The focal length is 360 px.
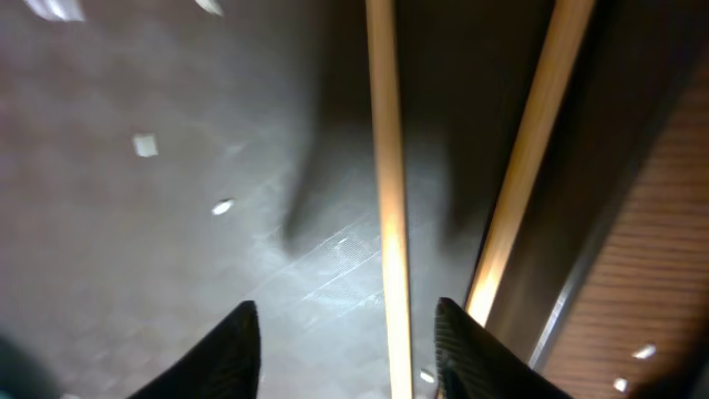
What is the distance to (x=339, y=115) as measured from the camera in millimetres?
93

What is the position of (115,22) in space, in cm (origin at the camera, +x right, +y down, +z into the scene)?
(-5.7, -4.3, 8.7)

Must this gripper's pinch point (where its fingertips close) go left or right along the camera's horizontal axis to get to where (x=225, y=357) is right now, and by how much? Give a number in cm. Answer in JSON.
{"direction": "left", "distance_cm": 2.5}

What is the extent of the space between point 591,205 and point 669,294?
4.4 cm

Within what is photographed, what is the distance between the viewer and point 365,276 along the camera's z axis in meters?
0.12

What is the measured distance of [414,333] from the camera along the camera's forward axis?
124 mm

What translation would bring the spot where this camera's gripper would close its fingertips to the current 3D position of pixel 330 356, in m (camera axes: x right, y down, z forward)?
(-0.007, 0.024, 0.038)

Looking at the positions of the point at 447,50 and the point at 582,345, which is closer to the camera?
the point at 447,50

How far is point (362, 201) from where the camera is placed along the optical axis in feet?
0.34

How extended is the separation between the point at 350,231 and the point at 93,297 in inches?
3.92

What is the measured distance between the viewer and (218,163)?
101 mm

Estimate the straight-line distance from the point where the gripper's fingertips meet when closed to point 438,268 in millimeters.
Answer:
34

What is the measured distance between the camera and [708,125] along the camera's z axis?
3.43 inches

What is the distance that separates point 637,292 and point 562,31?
0.08m

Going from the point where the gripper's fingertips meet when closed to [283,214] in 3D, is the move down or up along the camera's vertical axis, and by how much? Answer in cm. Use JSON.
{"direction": "up", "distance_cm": 3.0}

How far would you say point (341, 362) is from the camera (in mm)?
133

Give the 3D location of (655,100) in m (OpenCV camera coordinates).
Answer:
(0.073, -0.023, 0.085)

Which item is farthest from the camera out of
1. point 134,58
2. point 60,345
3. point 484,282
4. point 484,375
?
point 60,345

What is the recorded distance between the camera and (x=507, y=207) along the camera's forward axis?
9.9 cm

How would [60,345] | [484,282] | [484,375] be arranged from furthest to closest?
[60,345] > [484,282] > [484,375]

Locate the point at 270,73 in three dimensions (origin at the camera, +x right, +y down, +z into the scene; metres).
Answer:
(-0.020, -0.031, 0.089)

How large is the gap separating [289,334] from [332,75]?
9.1 centimetres

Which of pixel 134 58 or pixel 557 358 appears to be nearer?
pixel 134 58

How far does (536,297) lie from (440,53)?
0.08 meters

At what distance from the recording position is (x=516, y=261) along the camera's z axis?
10.8 centimetres

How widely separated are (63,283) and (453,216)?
13.7 centimetres

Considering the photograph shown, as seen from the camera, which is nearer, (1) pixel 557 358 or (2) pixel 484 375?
(2) pixel 484 375
